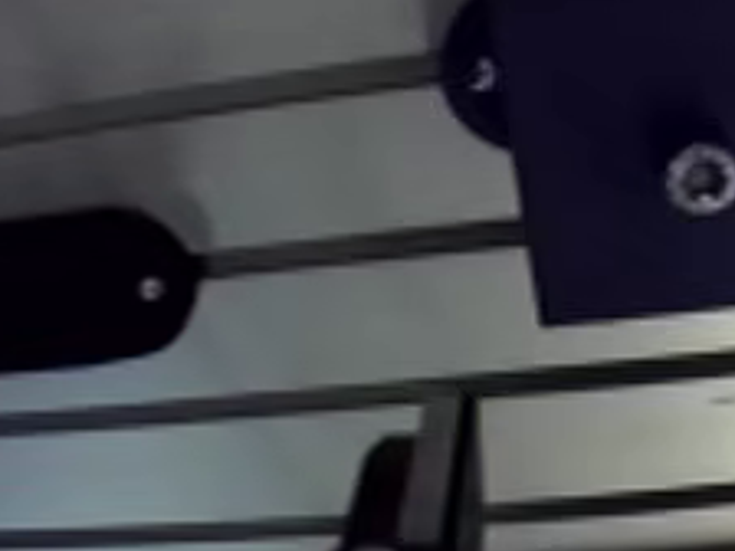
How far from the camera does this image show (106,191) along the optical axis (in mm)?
354

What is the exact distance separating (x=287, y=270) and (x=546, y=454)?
97mm

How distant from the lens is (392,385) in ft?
1.246

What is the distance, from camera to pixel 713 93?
23.9 centimetres

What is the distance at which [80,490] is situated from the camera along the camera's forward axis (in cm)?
41.5

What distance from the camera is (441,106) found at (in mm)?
326

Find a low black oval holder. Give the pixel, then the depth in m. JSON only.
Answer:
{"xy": [31, 293], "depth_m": 0.357}

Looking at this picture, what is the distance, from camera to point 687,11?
0.232 meters

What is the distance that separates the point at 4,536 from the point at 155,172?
17.0 cm

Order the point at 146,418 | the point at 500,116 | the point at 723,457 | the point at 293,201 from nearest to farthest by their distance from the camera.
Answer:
the point at 500,116
the point at 293,201
the point at 723,457
the point at 146,418

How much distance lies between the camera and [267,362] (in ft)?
1.233

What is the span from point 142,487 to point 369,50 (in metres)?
0.173

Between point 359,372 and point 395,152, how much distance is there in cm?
7.3

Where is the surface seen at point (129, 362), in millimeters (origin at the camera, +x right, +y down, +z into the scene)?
(-71, 25, 368)

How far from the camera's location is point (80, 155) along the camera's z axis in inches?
13.78

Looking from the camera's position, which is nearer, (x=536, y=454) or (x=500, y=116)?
(x=500, y=116)

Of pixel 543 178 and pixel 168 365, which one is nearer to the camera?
pixel 543 178

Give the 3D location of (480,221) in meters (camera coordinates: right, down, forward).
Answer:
(0.031, -0.015, 0.341)
